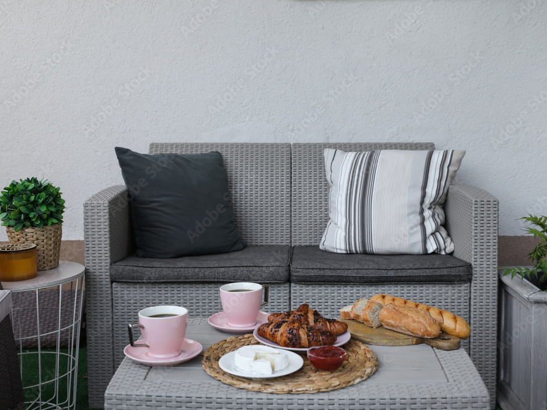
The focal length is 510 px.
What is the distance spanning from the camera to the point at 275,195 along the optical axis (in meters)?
2.37

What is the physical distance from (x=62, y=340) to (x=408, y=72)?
2.09m

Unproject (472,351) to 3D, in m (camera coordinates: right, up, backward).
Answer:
(0.73, -0.54, -1.87)

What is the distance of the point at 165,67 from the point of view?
2.57 meters

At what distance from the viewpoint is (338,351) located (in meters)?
1.03

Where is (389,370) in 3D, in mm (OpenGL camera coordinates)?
(241, -343, -1065)

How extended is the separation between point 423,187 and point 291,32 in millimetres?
1034

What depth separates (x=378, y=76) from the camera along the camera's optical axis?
2543mm

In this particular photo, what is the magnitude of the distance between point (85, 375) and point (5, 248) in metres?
0.71

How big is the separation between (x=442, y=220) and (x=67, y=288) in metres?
1.84

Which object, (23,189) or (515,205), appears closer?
(23,189)

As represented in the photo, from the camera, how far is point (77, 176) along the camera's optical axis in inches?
104

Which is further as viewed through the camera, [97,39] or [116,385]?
[97,39]

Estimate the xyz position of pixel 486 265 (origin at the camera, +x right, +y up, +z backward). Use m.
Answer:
(0.77, -0.22, -1.86)

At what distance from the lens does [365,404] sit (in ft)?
3.12

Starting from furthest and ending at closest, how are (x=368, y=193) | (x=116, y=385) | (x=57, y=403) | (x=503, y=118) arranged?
(x=503, y=118)
(x=368, y=193)
(x=57, y=403)
(x=116, y=385)

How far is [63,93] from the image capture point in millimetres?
2590

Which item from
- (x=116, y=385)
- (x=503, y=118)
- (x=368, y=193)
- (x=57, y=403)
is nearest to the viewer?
(x=116, y=385)

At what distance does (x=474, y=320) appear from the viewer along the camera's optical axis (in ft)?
6.15

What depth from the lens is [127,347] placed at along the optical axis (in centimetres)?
115

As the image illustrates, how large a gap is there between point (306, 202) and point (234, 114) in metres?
0.61

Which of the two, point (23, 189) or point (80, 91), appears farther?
point (80, 91)

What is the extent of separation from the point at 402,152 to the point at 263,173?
629 mm
